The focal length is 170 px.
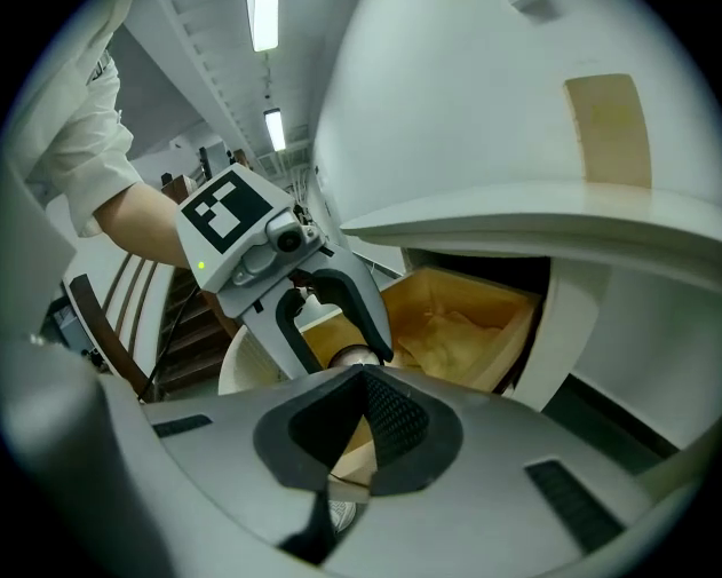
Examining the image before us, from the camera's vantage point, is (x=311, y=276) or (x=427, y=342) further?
(x=427, y=342)

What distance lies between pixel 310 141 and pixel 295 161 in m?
1.097

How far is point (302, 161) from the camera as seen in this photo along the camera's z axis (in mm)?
3709

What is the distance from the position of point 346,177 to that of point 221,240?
7.486 feet

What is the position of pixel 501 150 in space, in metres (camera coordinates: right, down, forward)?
(0.483, -0.473, 0.388)

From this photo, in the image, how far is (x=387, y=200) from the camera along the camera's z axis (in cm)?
131.4

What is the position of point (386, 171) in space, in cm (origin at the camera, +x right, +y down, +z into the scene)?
(18.4, -87.4, 112.2)

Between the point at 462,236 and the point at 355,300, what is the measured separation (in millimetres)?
93

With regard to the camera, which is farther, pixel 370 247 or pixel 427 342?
pixel 370 247

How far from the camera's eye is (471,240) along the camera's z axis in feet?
0.317

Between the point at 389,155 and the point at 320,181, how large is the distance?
2.866m

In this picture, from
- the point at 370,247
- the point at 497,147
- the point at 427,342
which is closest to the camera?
the point at 427,342

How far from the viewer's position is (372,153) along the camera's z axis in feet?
3.819

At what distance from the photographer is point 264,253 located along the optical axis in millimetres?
122

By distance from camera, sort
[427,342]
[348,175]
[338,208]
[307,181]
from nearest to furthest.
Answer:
[427,342], [348,175], [338,208], [307,181]

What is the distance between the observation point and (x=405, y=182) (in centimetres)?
98.7

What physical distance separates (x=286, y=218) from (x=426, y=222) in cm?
9.9

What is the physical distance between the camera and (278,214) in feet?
0.391

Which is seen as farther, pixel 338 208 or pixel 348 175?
pixel 338 208

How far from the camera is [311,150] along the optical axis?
2951mm

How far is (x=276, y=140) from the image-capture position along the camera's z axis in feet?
6.935

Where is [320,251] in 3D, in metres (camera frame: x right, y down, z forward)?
(-0.037, -0.034, 0.154)

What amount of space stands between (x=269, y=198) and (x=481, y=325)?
344 mm
